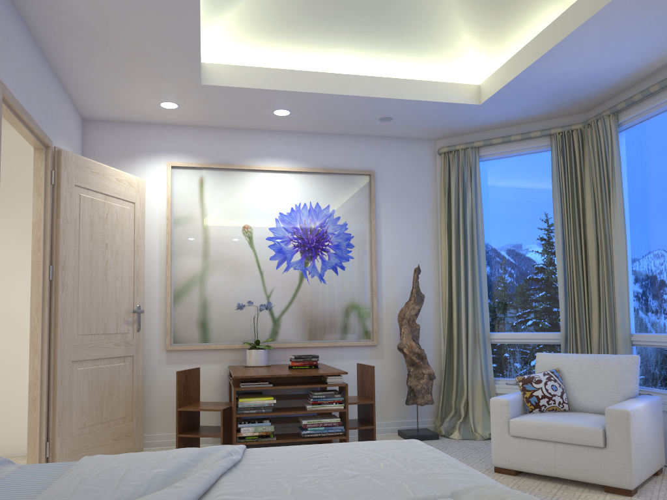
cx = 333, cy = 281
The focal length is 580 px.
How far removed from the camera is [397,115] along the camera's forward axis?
4417mm

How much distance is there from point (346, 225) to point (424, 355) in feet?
4.06

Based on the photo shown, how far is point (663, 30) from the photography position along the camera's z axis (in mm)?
3162

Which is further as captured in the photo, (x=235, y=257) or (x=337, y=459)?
(x=235, y=257)

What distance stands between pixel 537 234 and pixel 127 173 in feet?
10.4

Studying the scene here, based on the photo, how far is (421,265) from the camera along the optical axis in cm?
492

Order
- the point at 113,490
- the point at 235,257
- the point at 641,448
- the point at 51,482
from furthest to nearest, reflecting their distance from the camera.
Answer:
the point at 235,257, the point at 641,448, the point at 51,482, the point at 113,490

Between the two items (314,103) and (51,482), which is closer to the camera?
(51,482)

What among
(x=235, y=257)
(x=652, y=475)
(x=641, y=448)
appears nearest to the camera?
(x=641, y=448)

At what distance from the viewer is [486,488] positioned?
1.25 meters

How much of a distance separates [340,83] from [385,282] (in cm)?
167

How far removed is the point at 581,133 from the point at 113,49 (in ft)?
10.9

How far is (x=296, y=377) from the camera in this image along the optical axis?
3.92 meters

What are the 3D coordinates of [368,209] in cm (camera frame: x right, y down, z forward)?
(29, -60, 484)

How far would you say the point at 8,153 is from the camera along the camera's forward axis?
4.27m

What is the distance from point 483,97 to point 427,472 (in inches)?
130

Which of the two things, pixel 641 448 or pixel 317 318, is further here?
pixel 317 318

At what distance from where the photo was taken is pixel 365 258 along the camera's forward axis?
4.80 meters

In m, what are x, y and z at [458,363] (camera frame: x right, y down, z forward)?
(1.04, 0.68, 4.77)

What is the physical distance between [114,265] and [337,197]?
72.7 inches

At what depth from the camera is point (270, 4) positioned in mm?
3662

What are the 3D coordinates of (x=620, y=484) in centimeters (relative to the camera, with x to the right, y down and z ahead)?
(150, 107, 302)

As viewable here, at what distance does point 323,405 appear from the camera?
3761mm
